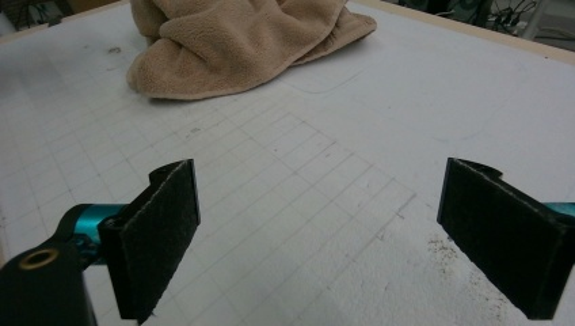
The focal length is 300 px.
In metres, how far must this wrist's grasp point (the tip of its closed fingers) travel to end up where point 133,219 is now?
0.06

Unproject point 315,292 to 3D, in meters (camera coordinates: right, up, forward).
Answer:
(0.016, -0.075, 0.170)

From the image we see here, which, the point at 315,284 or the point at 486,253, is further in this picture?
the point at 315,284

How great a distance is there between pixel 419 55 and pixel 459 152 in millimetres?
162

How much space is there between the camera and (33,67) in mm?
391

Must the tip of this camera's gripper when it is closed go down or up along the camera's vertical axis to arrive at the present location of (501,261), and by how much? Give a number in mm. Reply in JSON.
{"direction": "down", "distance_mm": 18}

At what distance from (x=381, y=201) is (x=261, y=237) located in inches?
3.48

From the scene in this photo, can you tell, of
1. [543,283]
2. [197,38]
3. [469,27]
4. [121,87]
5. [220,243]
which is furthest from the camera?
[469,27]

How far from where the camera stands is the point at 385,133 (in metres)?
0.26

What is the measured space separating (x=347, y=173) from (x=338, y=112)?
0.08 metres

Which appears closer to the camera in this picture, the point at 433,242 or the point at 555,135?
the point at 433,242

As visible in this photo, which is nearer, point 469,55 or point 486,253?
point 486,253

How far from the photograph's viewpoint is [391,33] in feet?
1.28

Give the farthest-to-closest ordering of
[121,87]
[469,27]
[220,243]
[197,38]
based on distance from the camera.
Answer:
[469,27]
[121,87]
[197,38]
[220,243]

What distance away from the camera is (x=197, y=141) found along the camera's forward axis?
26.7cm

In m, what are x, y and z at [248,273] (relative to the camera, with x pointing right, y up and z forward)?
(-0.023, -0.068, 0.180)

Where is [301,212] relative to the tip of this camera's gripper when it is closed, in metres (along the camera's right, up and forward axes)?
(0.001, -0.029, 0.095)

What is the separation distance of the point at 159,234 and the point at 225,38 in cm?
26.1

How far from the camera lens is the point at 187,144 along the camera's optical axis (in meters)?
0.27

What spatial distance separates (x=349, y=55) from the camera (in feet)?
1.17

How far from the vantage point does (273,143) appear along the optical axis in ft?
0.85

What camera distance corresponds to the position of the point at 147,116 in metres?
0.30

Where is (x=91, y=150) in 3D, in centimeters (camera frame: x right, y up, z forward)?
(-18.0, 1.2, 26.9)

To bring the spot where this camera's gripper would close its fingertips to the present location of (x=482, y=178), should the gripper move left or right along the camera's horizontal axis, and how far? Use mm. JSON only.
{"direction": "right", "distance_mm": 44}

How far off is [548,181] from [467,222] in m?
0.19

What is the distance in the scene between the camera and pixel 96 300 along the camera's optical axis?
175 millimetres

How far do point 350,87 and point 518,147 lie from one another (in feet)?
0.51
